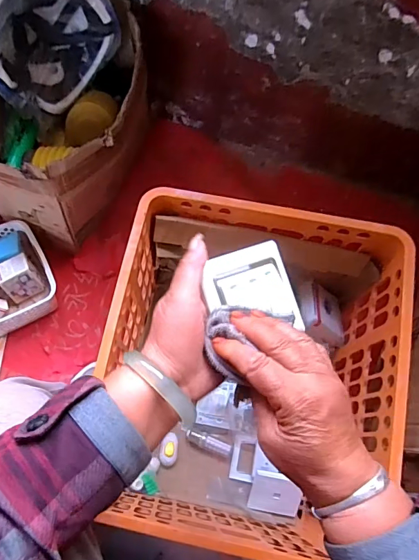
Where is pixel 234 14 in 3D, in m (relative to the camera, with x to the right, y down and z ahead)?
(0.033, -0.430, 0.771)

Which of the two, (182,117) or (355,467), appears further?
(182,117)

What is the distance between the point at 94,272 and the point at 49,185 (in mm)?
240

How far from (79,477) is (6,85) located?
68.6 cm

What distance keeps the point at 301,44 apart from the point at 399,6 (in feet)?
0.481

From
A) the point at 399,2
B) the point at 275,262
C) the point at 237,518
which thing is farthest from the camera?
the point at 399,2

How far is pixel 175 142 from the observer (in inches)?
40.21

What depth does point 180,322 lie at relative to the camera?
0.302 metres

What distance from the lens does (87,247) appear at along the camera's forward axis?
88.6 centimetres

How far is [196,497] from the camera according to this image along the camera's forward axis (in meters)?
0.691

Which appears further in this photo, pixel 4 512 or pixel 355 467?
pixel 355 467

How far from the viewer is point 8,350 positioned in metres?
0.793

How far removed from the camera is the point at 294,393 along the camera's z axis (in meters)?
0.274

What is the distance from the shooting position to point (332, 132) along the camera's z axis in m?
0.992

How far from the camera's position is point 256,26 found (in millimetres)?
786

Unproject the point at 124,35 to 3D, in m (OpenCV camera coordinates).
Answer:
(-0.167, -0.447, 0.835)

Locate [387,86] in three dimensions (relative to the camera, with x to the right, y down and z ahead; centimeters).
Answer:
(30.1, -32.4, 81.9)

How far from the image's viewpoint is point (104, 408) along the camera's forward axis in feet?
0.894

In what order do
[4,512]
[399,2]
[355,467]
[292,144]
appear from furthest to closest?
[292,144] > [399,2] > [355,467] > [4,512]

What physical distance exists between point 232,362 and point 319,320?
17.85 inches

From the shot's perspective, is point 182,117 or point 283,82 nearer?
point 283,82

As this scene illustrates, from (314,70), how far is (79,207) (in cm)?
48.9

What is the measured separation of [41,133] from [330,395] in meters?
0.732
